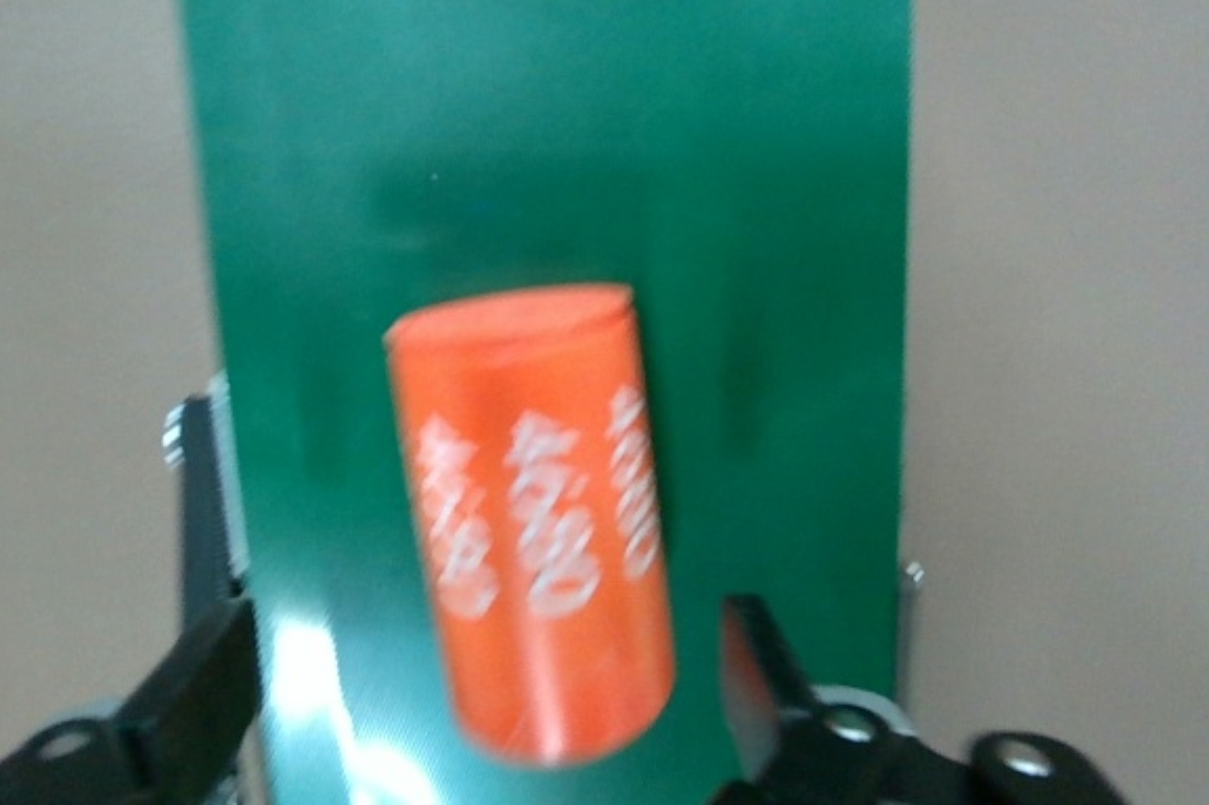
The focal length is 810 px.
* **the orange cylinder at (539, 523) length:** 3.6in.
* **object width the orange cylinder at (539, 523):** 1.9in.
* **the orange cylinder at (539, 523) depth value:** 5.8in.
